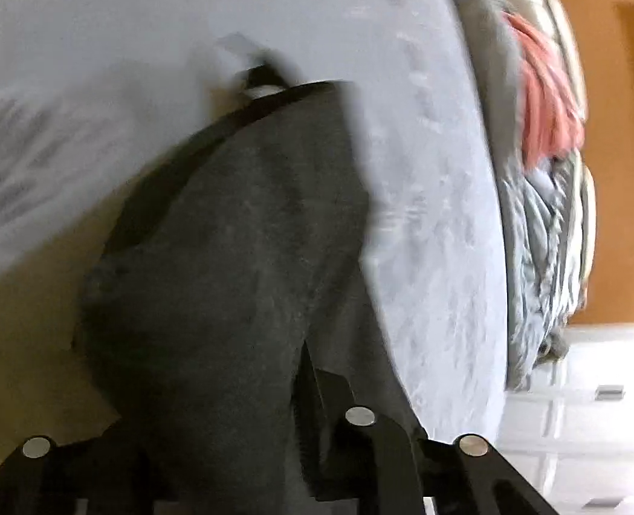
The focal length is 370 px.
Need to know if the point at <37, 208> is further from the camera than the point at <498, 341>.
No

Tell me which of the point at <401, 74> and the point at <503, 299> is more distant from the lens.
The point at <503, 299>

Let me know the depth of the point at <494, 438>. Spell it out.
Forty-nine inches

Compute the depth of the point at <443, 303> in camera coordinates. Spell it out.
Seventeen inches

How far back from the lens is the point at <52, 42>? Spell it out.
Three inches

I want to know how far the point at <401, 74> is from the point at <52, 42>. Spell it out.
Thirteen inches

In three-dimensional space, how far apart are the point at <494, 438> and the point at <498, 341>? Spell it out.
Twenty-one inches

